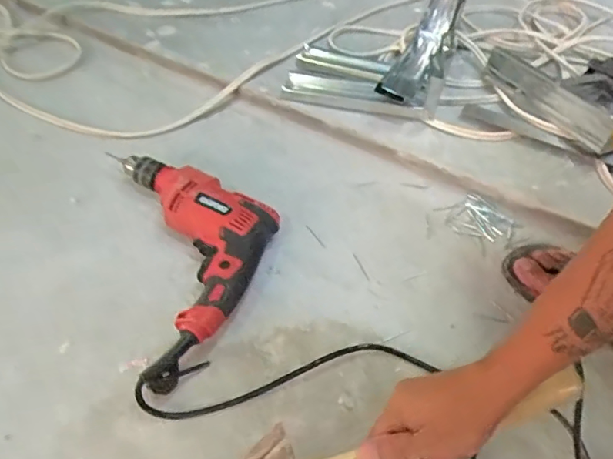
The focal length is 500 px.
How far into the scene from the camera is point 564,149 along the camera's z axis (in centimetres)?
72.7

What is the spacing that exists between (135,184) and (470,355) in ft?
1.556

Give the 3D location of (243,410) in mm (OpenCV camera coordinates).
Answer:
(-63, 183, 507)

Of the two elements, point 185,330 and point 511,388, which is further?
point 185,330

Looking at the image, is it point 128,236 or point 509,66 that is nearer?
point 128,236

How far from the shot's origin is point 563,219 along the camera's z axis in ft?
2.201

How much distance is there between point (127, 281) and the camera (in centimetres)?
59.7

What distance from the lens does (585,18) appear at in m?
0.948

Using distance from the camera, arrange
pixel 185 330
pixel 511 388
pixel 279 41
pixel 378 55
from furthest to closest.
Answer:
pixel 279 41 > pixel 378 55 > pixel 185 330 > pixel 511 388

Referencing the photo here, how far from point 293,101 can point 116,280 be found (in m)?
0.369

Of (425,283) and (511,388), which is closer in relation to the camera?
(511,388)

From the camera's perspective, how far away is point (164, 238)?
625mm

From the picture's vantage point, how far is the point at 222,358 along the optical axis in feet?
1.774

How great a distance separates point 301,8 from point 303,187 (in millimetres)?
457

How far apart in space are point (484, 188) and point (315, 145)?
248 mm

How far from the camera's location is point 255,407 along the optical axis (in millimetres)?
509

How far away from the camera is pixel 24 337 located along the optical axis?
53.5 centimetres

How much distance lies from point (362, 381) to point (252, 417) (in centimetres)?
12.0

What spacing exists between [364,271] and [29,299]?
15.36 inches

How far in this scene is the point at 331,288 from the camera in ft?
1.986

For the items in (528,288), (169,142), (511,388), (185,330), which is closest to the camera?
(511,388)

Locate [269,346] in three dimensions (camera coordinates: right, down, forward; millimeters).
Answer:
(-41, 129, 556)

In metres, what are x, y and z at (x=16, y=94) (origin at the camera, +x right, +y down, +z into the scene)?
(-0.452, -0.211, 0.782)
